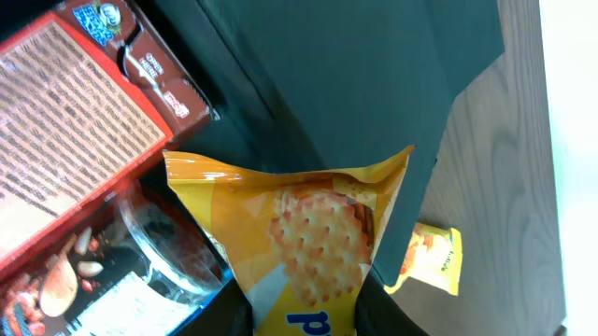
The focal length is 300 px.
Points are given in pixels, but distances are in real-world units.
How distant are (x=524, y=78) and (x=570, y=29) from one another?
52 millimetres

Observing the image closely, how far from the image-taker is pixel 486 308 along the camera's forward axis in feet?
1.406

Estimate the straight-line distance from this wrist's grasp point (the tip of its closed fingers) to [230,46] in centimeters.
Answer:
7.7

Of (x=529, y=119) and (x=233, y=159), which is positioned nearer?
(x=233, y=159)

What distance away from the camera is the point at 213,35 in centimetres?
9.8

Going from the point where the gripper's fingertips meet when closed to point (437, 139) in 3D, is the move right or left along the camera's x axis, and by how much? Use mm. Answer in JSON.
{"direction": "right", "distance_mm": 104}

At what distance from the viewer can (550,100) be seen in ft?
1.113

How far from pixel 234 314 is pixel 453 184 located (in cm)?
29.6

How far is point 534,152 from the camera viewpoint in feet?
1.195

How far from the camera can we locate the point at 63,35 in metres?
0.097

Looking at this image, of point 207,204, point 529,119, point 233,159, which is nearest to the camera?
point 207,204

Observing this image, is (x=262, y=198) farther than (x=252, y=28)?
No

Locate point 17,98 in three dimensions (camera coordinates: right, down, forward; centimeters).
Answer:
(-9.4, -2.3, 9.9)

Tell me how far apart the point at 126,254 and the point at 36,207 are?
3.6 centimetres

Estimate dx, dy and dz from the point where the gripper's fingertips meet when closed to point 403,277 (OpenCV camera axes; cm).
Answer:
(8.8, 6.0, 16.4)

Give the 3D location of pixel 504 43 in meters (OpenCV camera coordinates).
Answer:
(0.188, -0.117, 0.279)

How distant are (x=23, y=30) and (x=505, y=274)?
53.5 centimetres

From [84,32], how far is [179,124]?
4.4 cm

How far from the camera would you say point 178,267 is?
123 millimetres

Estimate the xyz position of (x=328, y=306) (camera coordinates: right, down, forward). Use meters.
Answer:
(0.006, 0.032, 0.070)

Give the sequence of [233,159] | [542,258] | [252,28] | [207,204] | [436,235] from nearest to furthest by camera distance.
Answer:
[207,204] → [252,28] → [233,159] → [436,235] → [542,258]

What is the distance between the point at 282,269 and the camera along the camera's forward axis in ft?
0.226

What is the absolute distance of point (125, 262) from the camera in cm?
11.4

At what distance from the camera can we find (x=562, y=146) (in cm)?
36.6

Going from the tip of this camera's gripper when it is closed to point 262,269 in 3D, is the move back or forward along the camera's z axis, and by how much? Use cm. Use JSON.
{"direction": "back", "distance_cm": 2.6}

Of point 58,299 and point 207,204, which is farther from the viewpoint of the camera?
point 58,299

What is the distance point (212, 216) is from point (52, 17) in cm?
8.6
